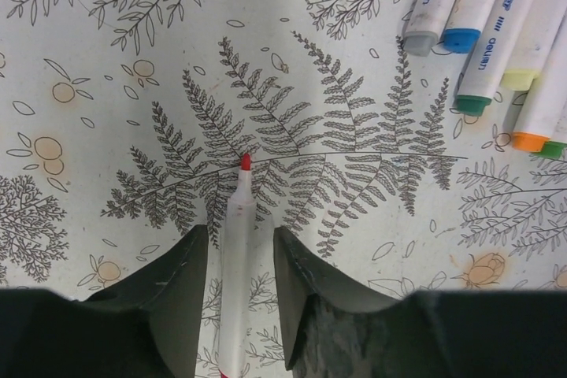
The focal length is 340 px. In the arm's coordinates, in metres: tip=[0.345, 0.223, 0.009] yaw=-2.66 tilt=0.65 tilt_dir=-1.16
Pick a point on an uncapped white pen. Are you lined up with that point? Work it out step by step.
Uncapped white pen: pixel (237, 236)
Spot straight below the gripper: (240, 233)
Error right in the image ≈ -0.001 m
Error up in the image ≈ -0.002 m
Image right, in the arm's axes = (cos(yaw), sin(yaw)) = (cos(-2.66), sin(-2.66)) = (-0.886, -0.463)
Image up, in the arm's axes = (-sin(yaw), cos(yaw)) = (0.463, -0.886)
Move = error right × image right + error up × image up = -0.001 × (-0.886, -0.463) + (-0.002) × (0.463, -0.886) = (0.000, 0.002) m
Goal = tip + move = (0.345, 0.223) + (0.000, 0.002) = (0.345, 0.225) m
Length of the move = √(0.000² + 0.002²) = 0.002 m
Lined up (within 0.02 m)? 0.002 < 0.02, so yes
